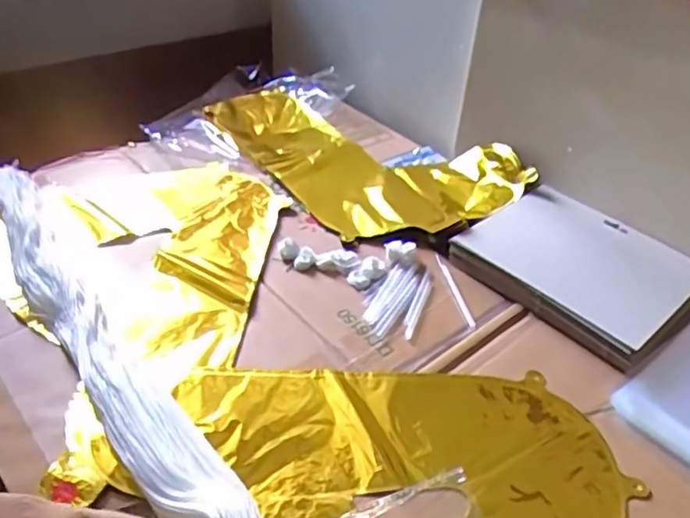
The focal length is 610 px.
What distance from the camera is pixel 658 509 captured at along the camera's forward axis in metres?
0.425

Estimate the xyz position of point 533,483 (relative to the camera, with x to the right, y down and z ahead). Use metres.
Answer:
(0.133, 0.158, 0.431)

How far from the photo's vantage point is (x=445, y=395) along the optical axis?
0.483 metres

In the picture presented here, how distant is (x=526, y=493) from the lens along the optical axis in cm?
42.5

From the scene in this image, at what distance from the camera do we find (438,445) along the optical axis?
44.8cm

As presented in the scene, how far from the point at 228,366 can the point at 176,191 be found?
0.265 m

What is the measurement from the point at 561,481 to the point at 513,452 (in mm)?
37

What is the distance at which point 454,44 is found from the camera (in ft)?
3.604

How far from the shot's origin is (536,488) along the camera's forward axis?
1.406 feet

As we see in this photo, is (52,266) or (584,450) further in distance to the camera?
(52,266)

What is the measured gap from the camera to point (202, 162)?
763 mm

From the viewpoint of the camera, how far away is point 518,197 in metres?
0.699

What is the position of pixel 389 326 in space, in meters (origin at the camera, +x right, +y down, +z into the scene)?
(0.040, 0.060, 0.541)

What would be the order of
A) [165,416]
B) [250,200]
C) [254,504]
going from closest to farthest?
1. [254,504]
2. [165,416]
3. [250,200]

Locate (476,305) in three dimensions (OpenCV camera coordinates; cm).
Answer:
(12.4, 4.4, 57.7)

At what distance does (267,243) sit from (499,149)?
305 millimetres

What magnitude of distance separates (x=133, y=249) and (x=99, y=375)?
7.14 inches

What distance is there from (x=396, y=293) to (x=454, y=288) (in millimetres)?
62

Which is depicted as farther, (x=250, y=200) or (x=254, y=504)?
(x=250, y=200)

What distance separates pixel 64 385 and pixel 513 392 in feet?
1.178

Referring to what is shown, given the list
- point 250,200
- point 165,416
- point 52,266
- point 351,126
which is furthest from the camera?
point 351,126

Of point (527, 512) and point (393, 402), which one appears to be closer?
point (527, 512)

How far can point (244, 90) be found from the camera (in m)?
0.952
